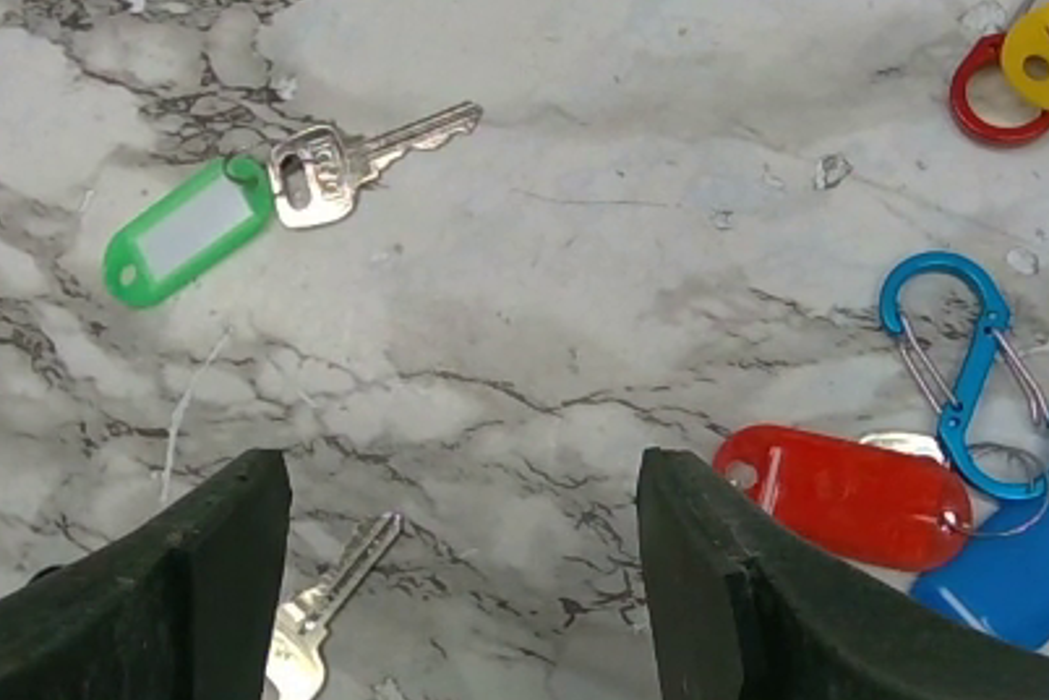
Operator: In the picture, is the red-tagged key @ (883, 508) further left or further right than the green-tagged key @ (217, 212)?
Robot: right
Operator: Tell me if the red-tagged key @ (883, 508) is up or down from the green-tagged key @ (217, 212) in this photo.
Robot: down
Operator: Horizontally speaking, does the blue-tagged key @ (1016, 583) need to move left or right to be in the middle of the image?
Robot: left
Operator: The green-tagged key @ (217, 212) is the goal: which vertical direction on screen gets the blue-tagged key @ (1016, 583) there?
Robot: up
